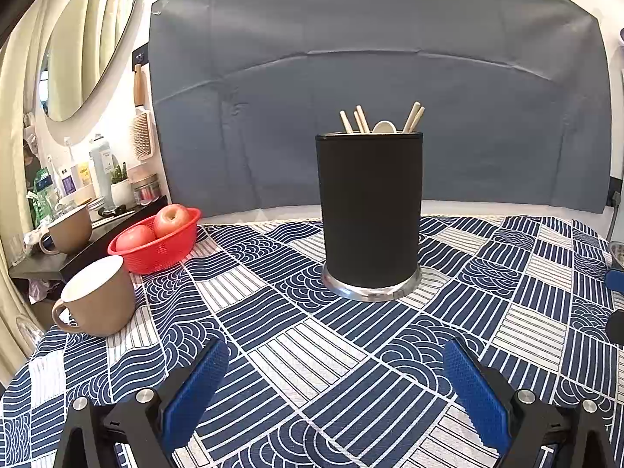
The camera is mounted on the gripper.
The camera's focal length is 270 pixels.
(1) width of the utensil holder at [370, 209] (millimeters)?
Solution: 96 mm
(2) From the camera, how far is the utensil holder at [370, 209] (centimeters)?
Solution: 22.9 cm
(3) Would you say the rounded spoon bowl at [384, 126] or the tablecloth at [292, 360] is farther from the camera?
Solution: the rounded spoon bowl
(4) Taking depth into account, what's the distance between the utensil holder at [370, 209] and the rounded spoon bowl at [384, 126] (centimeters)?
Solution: 11.3 cm
